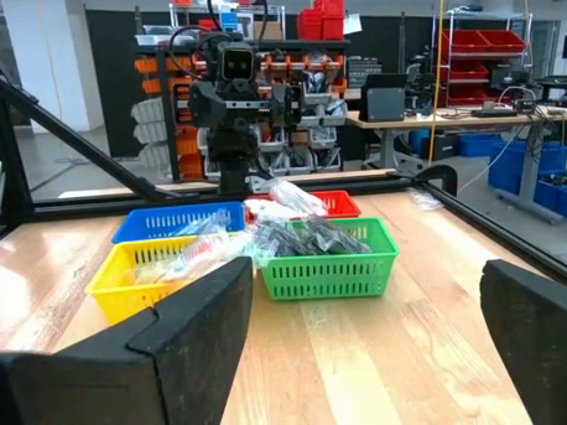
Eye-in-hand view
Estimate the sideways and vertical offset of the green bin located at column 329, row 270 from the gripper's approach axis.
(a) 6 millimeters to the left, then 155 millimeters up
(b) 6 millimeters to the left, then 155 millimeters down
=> (b) 6 millimeters to the left, then 155 millimeters down
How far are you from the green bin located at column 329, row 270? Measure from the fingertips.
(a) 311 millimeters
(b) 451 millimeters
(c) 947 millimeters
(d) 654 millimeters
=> (a) 311 millimeters
